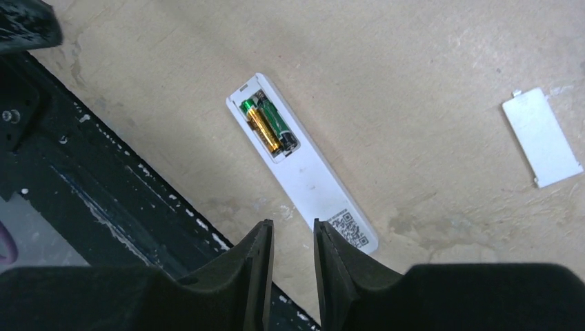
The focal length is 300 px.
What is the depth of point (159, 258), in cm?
26.4
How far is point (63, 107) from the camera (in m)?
0.272
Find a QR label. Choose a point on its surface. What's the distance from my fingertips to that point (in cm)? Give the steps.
Where the fingertips would meet: pixel (294, 222), depth: about 14.8 cm
QR label: pixel (342, 221), depth: about 20.6 cm
Forward = object depth - fingertip depth = 20.6 - 14.8 = 5.8 cm
Right of the fingertips: about 3.2 cm
Down from the fingertips: about 0.9 cm
Distance = sqrt(forward^2 + right^2 + down^2) = sqrt(5.8^2 + 3.2^2 + 0.9^2) = 6.7 cm
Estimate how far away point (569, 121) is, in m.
0.189
